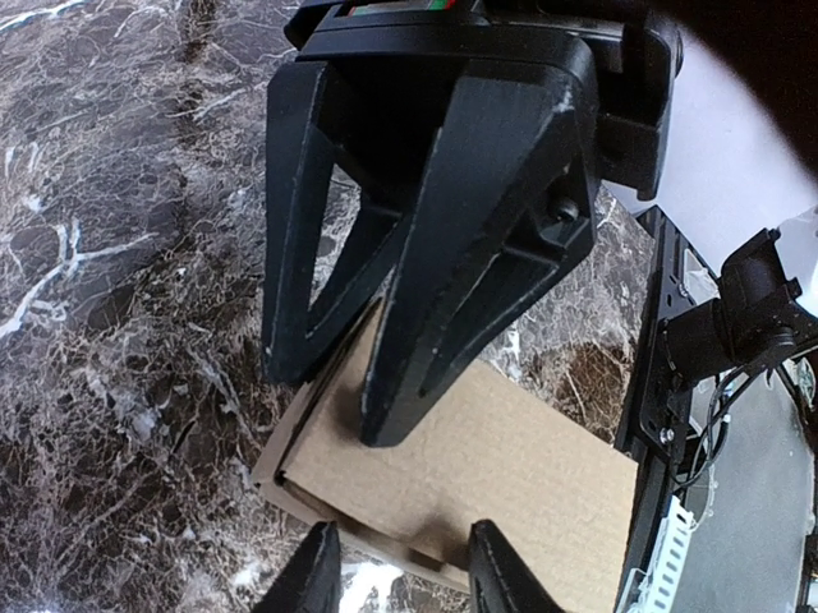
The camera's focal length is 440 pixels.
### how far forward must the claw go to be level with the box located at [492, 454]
22 mm

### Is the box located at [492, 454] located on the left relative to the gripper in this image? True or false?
false

